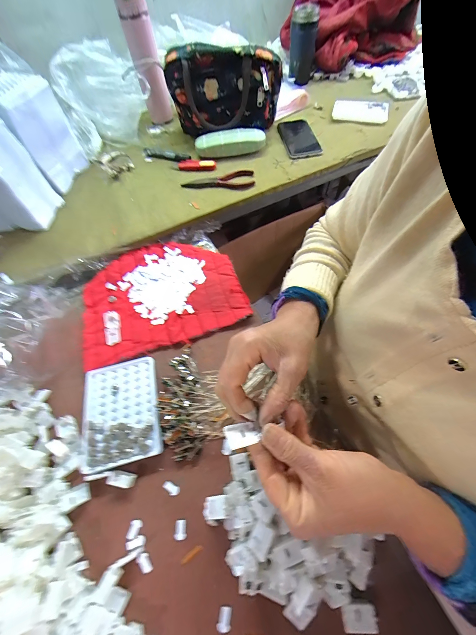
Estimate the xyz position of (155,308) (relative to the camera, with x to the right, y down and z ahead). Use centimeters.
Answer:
(-14.0, -1.5, 42.2)

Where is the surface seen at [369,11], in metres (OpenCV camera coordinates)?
(0.374, -0.873, 0.713)

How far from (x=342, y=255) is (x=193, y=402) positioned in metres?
0.280

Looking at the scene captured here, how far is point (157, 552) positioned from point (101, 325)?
0.314 metres

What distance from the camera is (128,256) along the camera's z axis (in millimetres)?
468

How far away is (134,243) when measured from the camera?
0.468 meters

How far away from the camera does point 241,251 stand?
817 millimetres

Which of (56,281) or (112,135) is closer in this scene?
(56,281)

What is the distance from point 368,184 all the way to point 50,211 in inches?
23.67

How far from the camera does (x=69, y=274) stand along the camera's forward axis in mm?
449

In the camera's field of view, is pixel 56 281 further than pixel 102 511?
Yes

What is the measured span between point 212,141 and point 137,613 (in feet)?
2.501

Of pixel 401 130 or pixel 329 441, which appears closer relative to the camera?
pixel 401 130

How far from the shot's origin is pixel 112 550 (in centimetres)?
27.9

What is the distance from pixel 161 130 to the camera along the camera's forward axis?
672 mm

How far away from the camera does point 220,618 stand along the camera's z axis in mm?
246

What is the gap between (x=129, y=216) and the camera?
19.57 inches

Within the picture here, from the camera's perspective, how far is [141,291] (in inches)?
17.34

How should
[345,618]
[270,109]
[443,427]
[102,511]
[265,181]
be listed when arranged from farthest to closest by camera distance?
[270,109] > [265,181] > [102,511] > [345,618] > [443,427]

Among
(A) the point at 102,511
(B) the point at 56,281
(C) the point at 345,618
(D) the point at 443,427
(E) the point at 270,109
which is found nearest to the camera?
(D) the point at 443,427

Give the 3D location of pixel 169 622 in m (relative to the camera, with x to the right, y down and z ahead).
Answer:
(-0.068, 0.302, 0.248)

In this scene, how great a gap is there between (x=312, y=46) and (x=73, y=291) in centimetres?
95.4

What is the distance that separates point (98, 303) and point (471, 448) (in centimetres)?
50.8
